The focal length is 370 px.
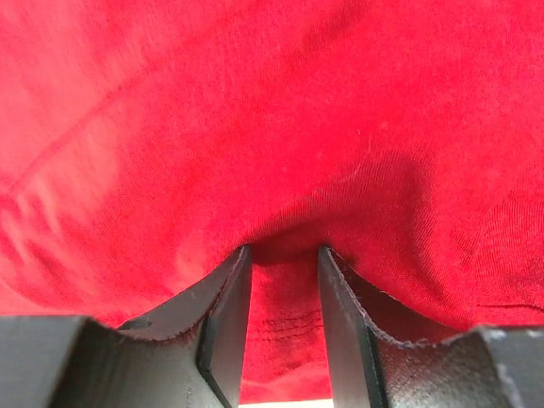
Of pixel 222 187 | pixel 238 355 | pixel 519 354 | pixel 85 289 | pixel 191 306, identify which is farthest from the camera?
pixel 85 289

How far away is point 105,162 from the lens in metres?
0.14

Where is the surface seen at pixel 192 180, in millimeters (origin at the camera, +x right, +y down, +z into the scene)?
(-28, -8, 135)

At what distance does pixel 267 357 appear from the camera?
16.4cm

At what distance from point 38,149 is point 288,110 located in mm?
98

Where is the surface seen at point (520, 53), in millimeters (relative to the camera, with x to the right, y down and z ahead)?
(70, -43, 101)

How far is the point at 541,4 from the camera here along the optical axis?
9.5 centimetres

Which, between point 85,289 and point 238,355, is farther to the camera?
point 85,289

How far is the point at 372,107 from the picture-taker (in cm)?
11.4

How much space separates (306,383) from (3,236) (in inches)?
6.02

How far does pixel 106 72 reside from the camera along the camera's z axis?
0.12 meters

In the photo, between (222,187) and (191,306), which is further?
(222,187)

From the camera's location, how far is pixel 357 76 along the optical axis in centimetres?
11.1

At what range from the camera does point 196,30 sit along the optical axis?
0.11m

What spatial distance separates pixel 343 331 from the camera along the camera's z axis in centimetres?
8.6

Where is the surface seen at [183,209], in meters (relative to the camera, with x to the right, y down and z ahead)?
(-0.033, 0.002, 0.142)

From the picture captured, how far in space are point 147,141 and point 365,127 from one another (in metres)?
0.07

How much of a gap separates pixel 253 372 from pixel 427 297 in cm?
8.5

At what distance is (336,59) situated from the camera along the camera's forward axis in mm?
110

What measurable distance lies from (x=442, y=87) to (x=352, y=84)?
27 millimetres

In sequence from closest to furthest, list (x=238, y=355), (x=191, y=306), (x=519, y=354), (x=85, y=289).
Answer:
(x=519, y=354), (x=191, y=306), (x=238, y=355), (x=85, y=289)

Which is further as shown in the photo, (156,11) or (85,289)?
(85,289)
